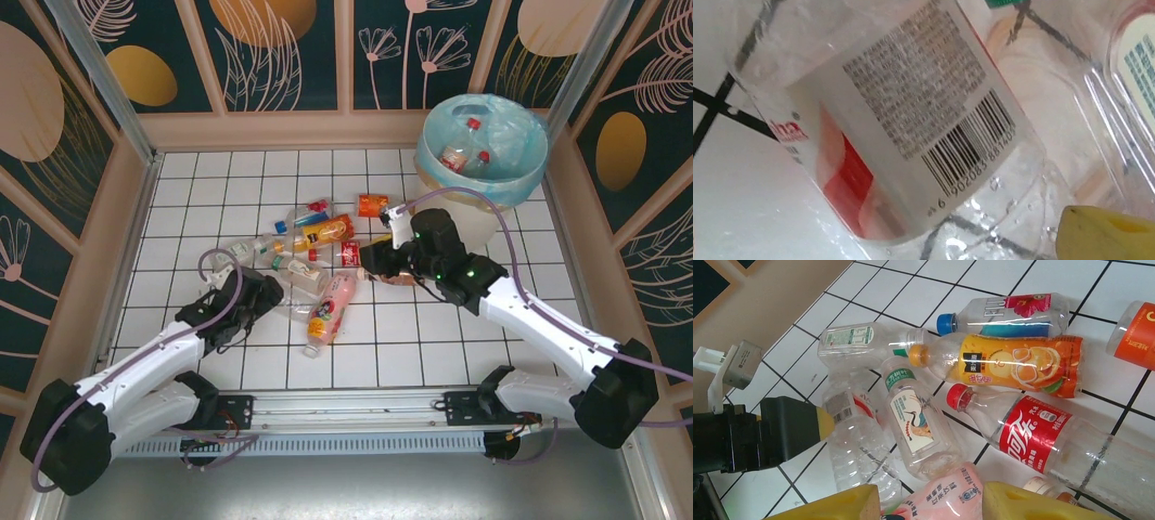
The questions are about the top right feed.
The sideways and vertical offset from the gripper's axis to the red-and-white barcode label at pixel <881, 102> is 0.1 inches to the right and 0.9 inches up.
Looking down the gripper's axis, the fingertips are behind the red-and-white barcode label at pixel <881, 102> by 0.6 inches.
